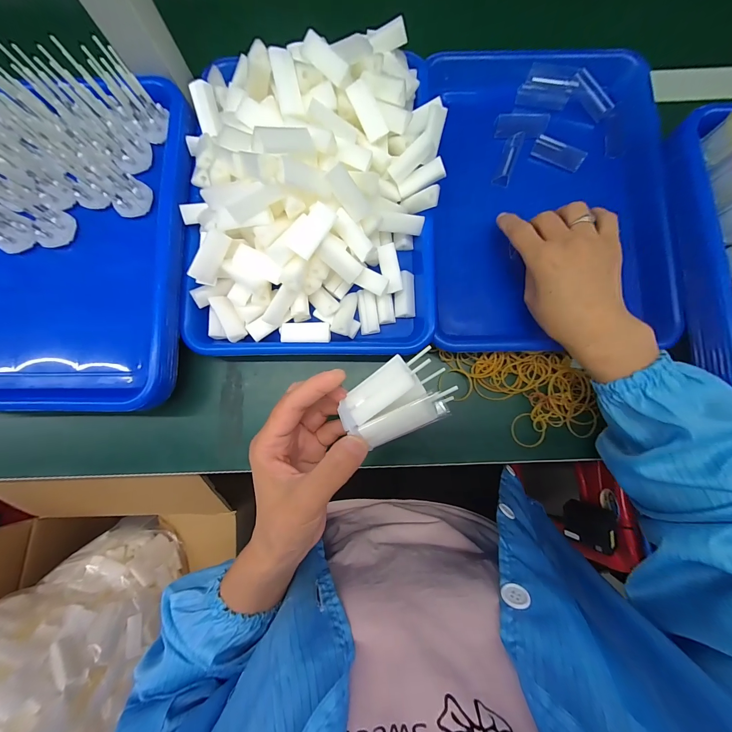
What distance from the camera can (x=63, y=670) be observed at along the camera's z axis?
342 mm

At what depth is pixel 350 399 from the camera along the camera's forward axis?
20.8cm

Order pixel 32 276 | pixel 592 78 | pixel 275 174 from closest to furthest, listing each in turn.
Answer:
pixel 275 174 → pixel 32 276 → pixel 592 78

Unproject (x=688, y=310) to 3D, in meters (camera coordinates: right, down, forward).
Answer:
(0.305, -0.052, 0.297)

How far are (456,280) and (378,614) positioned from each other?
304 millimetres

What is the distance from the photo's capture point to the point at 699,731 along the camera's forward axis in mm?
174

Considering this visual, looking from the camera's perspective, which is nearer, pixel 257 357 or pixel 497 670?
pixel 497 670

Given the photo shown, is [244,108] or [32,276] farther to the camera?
[32,276]

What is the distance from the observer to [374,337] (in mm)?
321

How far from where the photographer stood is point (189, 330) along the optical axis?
1.008 ft

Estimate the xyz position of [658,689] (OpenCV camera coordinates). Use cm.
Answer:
(18.4, 20.3, 19.7)

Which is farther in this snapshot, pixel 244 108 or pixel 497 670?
pixel 244 108

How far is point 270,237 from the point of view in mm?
263

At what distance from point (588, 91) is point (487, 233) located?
20.3 centimetres

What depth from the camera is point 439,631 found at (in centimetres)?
22.1

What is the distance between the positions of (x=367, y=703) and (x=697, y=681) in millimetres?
204

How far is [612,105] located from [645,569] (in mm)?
462

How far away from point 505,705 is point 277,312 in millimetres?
318

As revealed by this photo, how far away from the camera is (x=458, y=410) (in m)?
0.355

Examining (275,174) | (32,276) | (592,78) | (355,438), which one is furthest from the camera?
(592,78)

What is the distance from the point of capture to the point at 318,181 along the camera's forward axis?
0.256 m

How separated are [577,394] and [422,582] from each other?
23.1cm

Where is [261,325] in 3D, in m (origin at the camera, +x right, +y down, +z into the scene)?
(-0.103, -0.040, 0.310)
